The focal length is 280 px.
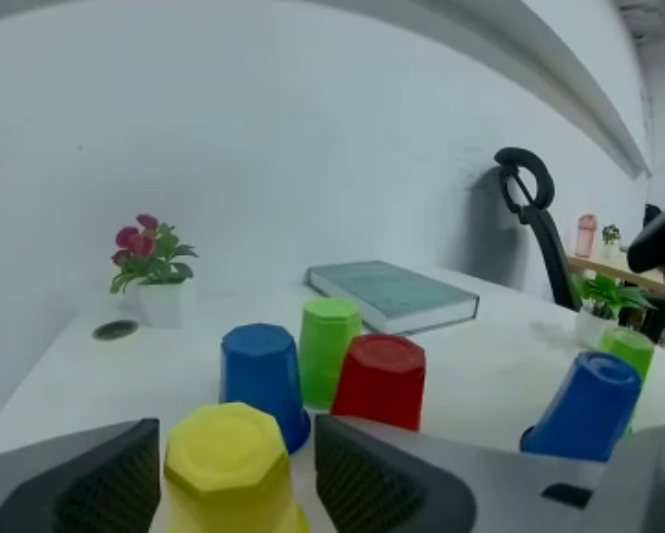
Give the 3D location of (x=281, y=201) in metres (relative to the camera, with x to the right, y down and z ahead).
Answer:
(-0.087, -0.119, 0.495)

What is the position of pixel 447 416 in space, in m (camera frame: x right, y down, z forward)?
(0.101, 0.120, 0.218)

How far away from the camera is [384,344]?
0.173m

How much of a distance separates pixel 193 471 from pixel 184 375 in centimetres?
18.5

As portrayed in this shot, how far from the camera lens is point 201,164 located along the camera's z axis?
409 millimetres

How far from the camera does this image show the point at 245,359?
14.9 centimetres

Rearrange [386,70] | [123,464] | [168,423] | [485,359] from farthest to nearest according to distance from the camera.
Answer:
[386,70] → [485,359] → [168,423] → [123,464]

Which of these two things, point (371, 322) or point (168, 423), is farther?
point (371, 322)

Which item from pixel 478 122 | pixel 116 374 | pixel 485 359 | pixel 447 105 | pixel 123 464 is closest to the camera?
pixel 123 464

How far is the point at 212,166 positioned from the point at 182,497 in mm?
456

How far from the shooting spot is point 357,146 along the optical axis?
1.817 feet

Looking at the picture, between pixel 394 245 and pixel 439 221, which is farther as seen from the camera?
pixel 439 221

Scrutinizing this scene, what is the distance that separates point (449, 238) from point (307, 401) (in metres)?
0.643

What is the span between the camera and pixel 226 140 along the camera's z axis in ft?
1.391

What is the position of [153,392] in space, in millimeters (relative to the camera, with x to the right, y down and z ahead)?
(-160, 119, 204)

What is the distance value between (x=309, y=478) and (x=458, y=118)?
818mm

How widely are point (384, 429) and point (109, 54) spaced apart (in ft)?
1.887

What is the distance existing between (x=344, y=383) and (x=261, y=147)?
16.71 inches

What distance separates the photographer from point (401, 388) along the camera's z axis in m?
0.146

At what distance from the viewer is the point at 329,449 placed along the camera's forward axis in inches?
3.26

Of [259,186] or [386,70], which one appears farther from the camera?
[386,70]

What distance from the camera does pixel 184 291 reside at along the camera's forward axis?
12.83 inches

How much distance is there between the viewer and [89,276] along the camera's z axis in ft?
1.117
